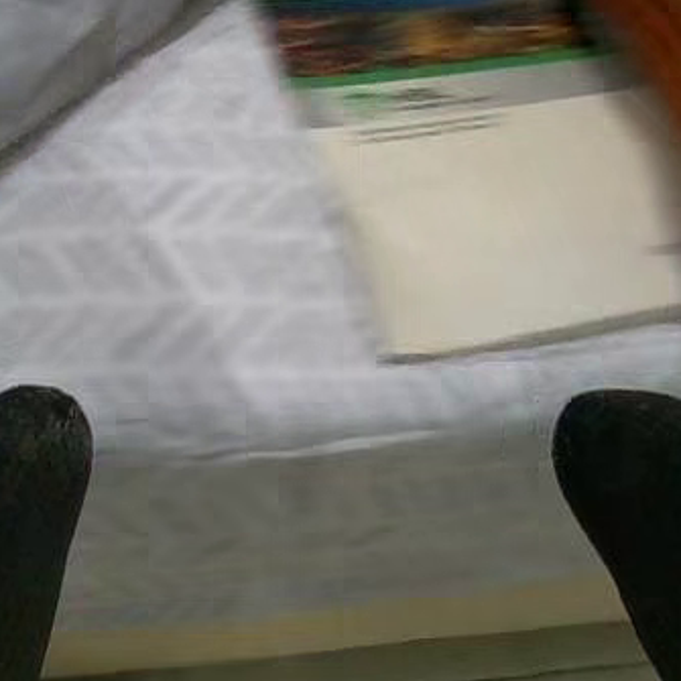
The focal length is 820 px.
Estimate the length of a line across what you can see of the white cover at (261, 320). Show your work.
Actual size ~ 33.5 cm
Edges: (228, 3), (293, 613)
Size in the image = sqrt((293 - 228)**2 + (613 - 3)**2) = 613 px
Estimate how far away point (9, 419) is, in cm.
8.5
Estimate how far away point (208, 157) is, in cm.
37.9
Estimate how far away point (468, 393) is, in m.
0.336
